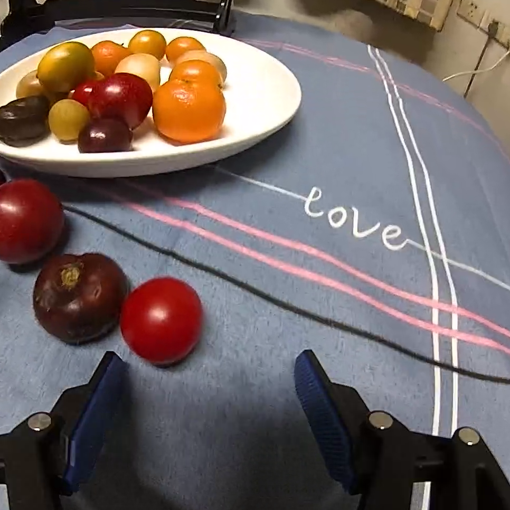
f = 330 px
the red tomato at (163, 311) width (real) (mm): 30
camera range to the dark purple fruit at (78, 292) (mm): 116
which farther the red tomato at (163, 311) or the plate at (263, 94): plate
